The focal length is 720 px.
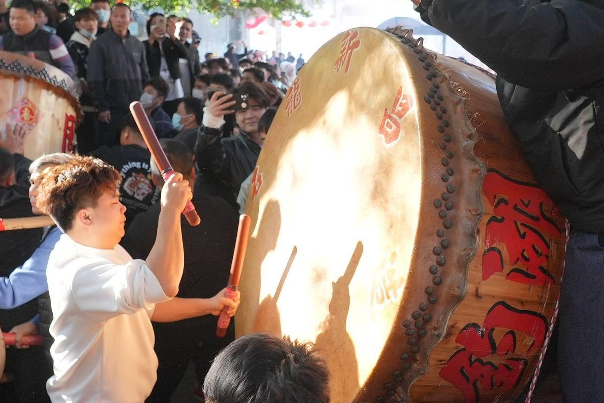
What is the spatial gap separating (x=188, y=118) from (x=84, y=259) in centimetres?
291

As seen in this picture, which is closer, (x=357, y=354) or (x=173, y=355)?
(x=357, y=354)

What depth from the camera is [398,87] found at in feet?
6.67

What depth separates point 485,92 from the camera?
2212 millimetres

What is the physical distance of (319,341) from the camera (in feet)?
7.00

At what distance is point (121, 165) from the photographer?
4.25 m

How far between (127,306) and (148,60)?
6.77 meters

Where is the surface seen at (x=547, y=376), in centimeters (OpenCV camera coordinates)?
(73, 51, 219)

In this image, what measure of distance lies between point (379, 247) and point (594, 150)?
2.01 feet

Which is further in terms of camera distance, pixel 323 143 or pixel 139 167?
pixel 139 167

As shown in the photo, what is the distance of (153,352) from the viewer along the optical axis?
2639mm

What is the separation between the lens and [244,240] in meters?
2.45

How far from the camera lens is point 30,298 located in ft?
10.1

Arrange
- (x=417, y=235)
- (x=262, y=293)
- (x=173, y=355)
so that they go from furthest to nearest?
(x=173, y=355) > (x=262, y=293) > (x=417, y=235)

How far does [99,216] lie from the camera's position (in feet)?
7.73

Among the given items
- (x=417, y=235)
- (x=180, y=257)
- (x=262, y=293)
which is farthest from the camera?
(x=262, y=293)

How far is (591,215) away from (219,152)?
237cm

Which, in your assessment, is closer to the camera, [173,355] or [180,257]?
[180,257]

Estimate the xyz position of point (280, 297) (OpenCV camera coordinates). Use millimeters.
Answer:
(-71, 310, 2424)

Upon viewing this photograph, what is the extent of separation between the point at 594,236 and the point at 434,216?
466mm

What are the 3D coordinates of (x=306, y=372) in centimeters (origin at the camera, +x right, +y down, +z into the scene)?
(1, 33, 147)

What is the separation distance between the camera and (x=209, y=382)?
1.51 meters

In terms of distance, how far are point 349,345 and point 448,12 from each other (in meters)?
0.92
